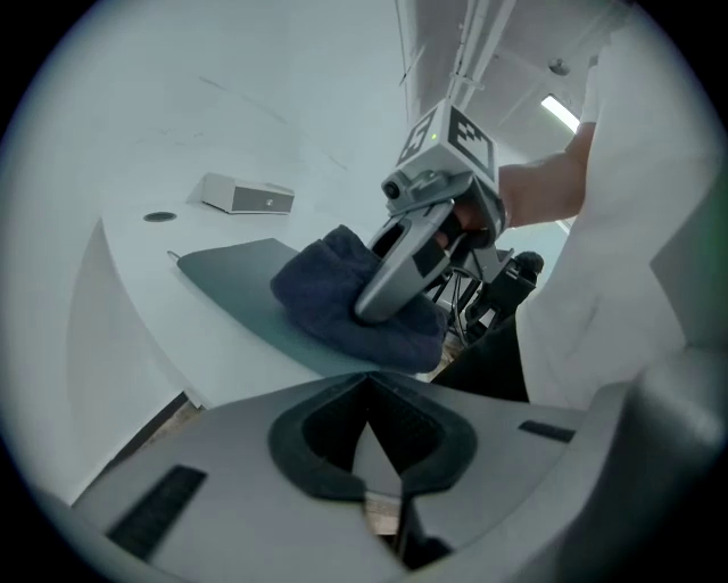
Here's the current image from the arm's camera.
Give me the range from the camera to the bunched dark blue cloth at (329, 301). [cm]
Approx. 11.6cm
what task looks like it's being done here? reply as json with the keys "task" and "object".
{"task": "handling a piece of cloth with a hand-held gripper, maybe folding it", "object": "dark blue cloth"}
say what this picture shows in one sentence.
a person in a white top is using a hand-held gripper on a bunched dark blue cloth at a white table, seen from another gripper's camera.
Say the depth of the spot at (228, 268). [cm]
Approx. 14.6cm
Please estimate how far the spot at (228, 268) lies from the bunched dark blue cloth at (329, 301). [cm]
Approx. 12.1cm
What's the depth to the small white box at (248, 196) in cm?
Approx. 33.2cm
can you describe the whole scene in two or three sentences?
it's a fisheye view of a white table by a pale wall, with a flat grey-green mat and a small white box with a grey front on it. someone in a white top is holding a grey gripper with black-and-white markers against a crumpled dark blue cloth. the jaws of the gripper with the camera are at the bottom, and a lit ceiling light shows at the upper right.
